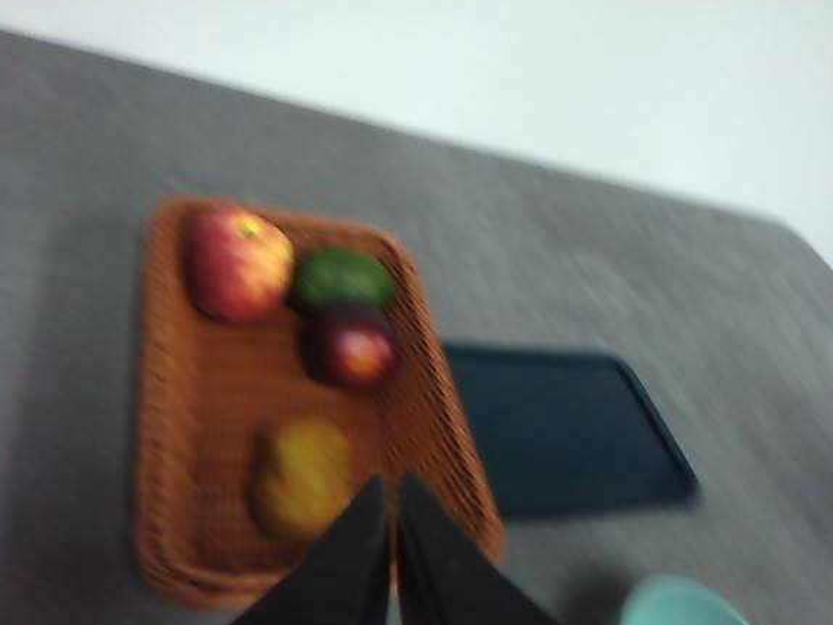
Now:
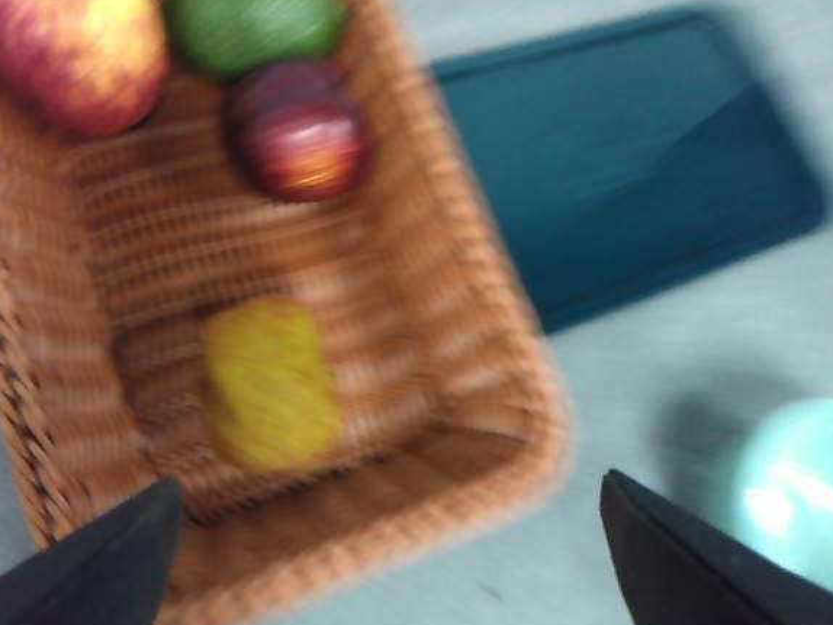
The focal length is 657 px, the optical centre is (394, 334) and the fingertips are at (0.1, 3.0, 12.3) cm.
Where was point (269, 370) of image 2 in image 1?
[314, 453]
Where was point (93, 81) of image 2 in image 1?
[249, 284]
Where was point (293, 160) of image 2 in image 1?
[349, 353]
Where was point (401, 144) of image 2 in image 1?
[416, 359]
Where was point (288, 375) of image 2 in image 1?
[325, 459]
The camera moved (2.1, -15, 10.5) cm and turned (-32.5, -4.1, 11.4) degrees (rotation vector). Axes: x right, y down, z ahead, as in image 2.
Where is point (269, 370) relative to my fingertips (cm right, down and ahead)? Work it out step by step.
In image 1: (314, 453)
Lens distortion: small
With the camera's turn undone = (314, 453) rotated by (32.5, 4.1, -11.4) degrees = (346, 78)
Parallax in y = 78 − 370 = -292 px
Pixels from centre = 78 − 334 = -256 px
Depth = (focal length × move down − pixels from centre × move ahead) ÷ parallax = (657 × (-15) − (-256) × 10.5) ÷ (-292) = (-9855 − (-2688)) ÷ (-292) = -7167 ÷ (-292) = 24.5 cm
Right of the camera = (x − centre x) × depth ÷ focal length = (269 − 394) × 24.5 ÷ 657 = -4.7 cm
Down from the camera = (y − centre y) × depth ÷ focal length = (370 − 334) × 24.5 ÷ 657 = 1.3 cm
From the fingertips = (right, down, depth) − fingertips = (-4.7, 1.3, 24.5) − (0.1, 3.0, 12.3) = (-4.8, -1.7, 12.2) cm
Between the fingers? no
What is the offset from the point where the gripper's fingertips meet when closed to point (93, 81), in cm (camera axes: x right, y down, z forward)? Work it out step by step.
In image 1: (249, 284)
Lens distortion: small
With the camera's turn undone = (249, 284) rotated by (32.5, 4.1, -11.4) degrees = (220, -115)
Parallax in y = -115 − 81 = -196 px
Pixels from centre = -115 − 334 = -449 px
Depth = (focal length × move down − pixels from centre × move ahead) ÷ parallax = (657 × (-15) − (-449) × 10.5) ÷ (-196) = (-9855 − (-4714.5)) ÷ (-196) = -5140.5 ÷ (-196) = 26.2 cm
Right of the camera ≈ -11.9 cm
Down from the camera ≈ -10.0 cm
From the fingertips = (right, down, depth) − fingertips = (-11.9, -10.0, 26.2) − (0.1, 3.0, 12.3) = (-12.0, -13.0, 13.9) cm
Between the fingers? no
